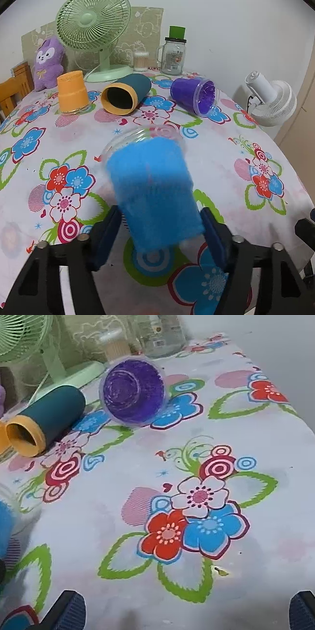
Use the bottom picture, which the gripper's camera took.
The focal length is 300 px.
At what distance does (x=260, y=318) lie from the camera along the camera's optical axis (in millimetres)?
617

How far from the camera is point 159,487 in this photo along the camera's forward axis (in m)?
0.229

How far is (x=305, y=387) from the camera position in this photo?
707mm

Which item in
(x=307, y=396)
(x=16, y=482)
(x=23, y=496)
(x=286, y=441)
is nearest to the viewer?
(x=286, y=441)

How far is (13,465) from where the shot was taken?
37.6 cm

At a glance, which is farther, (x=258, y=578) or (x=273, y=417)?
(x=273, y=417)

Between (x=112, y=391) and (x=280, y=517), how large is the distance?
22.6 cm

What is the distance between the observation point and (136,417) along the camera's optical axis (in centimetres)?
32.9

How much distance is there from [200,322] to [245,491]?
0.576 m

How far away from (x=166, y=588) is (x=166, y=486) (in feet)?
0.293

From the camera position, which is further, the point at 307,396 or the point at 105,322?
the point at 307,396

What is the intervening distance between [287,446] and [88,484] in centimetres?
17.5

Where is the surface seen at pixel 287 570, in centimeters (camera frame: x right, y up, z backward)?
(6.8, -5.0, -13.9)

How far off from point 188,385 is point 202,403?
0.237 feet

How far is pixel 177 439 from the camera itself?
27.7 cm

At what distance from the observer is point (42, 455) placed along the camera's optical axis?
1.199ft

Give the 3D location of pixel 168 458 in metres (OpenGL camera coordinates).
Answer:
(0.009, 0.012, -0.257)

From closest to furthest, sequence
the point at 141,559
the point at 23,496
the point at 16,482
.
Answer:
the point at 141,559 → the point at 23,496 → the point at 16,482

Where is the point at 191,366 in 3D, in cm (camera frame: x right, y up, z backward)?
(5.1, 16.9, -45.1)

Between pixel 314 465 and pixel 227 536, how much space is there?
88mm

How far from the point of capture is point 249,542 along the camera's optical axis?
0.528 ft

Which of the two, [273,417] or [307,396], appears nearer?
[273,417]

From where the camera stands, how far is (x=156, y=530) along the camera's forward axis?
193 mm
